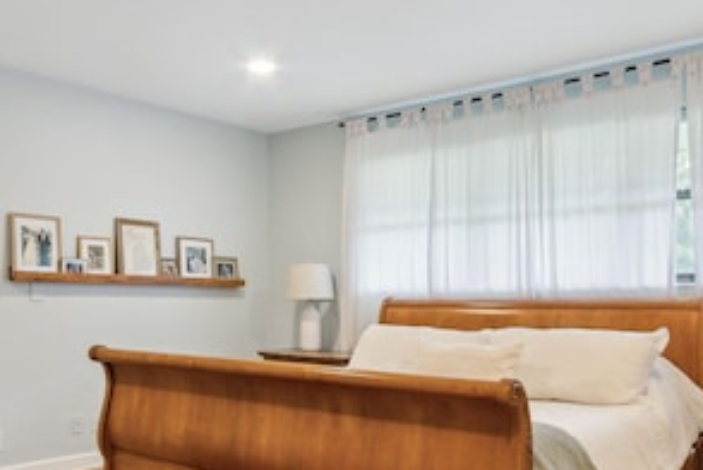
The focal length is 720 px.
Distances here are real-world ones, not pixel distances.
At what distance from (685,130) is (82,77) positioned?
11.4 ft

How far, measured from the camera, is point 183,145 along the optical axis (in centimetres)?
525

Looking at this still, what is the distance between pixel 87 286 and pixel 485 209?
8.50 ft

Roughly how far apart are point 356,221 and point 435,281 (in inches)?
31.6

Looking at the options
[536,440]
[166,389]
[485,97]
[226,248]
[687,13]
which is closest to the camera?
[536,440]

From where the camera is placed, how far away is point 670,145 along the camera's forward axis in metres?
3.87

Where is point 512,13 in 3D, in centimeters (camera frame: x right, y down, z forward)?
(75, -102, 350)

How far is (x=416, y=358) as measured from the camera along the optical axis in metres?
3.60

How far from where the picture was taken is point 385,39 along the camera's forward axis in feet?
12.6

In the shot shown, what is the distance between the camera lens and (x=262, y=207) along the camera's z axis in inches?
229

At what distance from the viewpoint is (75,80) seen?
453cm

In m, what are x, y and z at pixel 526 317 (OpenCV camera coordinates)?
(1.01, 0.49, 4.12)

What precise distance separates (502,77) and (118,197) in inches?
101

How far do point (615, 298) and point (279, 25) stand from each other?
2.29 metres

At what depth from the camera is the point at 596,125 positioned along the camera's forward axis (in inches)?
163

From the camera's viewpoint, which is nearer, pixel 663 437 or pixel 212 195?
pixel 663 437

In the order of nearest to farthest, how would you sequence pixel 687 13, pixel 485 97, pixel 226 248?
pixel 687 13 → pixel 485 97 → pixel 226 248

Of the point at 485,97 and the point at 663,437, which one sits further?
the point at 485,97

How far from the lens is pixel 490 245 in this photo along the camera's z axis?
4503 millimetres

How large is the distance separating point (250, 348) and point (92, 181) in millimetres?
1785

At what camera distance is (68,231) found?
4.50 m

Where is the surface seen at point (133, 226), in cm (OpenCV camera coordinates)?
(-148, -4, 485)
